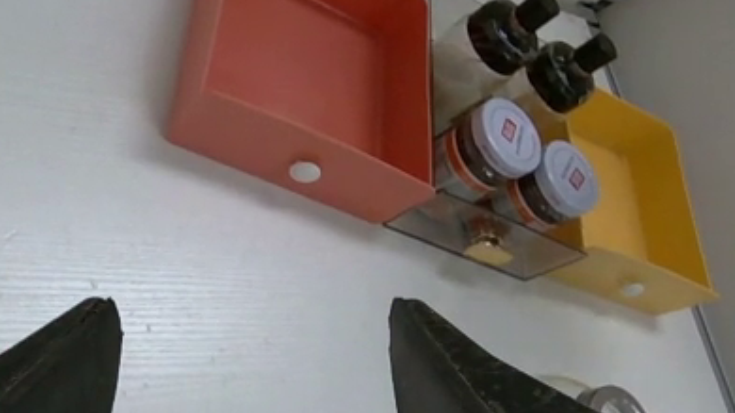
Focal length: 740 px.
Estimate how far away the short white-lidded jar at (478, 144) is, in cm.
55.3
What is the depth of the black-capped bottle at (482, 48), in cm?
58.8
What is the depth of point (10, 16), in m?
0.467
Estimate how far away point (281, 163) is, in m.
0.508
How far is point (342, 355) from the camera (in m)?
0.507
